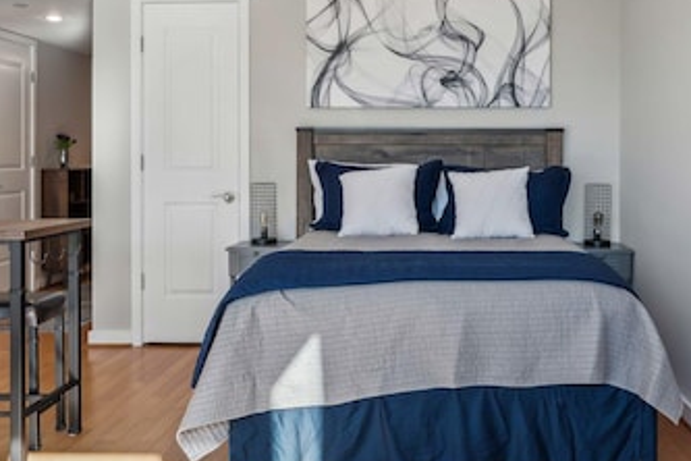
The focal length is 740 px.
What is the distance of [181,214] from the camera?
15.6 ft

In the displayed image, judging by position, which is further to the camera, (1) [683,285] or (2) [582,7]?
(2) [582,7]

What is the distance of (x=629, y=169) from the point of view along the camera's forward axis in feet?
13.8

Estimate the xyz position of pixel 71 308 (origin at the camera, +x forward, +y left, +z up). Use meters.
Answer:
(3.24, 1.14, -0.32)

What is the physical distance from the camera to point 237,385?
2.65 m

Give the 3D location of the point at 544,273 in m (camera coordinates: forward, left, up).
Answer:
(2.70, -0.73, -0.15)

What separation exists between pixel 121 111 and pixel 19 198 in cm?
232

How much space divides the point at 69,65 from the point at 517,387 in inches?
248

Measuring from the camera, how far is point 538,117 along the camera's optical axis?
445cm

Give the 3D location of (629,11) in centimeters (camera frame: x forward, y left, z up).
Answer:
(412, -166, 127)

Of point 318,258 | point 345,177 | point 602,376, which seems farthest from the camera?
point 345,177

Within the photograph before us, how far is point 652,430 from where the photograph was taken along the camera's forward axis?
2.59 metres

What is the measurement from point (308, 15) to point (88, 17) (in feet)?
6.73

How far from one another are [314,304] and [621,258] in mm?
2063

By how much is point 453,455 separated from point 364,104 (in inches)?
96.7

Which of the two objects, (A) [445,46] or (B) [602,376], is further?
(A) [445,46]

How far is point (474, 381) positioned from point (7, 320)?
5.95 feet

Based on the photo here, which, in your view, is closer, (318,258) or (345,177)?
(318,258)

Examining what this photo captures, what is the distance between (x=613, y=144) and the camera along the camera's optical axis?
4417 mm

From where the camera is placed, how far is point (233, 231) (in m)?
4.73

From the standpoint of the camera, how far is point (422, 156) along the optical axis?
4.46 metres

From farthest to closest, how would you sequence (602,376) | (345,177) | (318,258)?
(345,177) > (318,258) > (602,376)

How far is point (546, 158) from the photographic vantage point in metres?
4.40
